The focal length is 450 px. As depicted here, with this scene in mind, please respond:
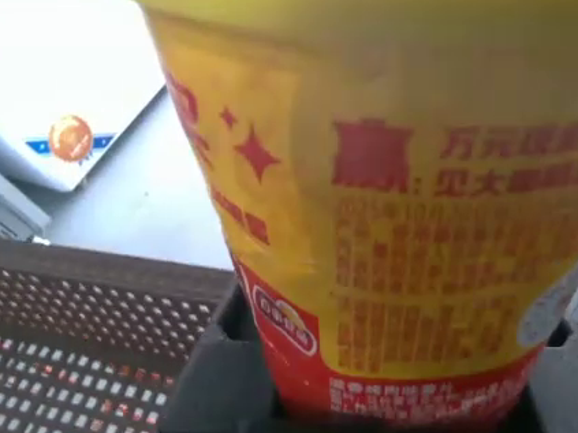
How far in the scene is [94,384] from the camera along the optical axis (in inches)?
11.45

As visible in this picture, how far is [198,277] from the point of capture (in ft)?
0.78

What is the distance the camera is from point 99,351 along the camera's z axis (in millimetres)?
303

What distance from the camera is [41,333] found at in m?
0.32

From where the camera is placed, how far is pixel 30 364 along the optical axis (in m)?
0.31

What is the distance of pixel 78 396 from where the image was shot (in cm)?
29.2

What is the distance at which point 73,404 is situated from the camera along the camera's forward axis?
0.29 metres

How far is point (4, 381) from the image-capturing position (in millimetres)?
311
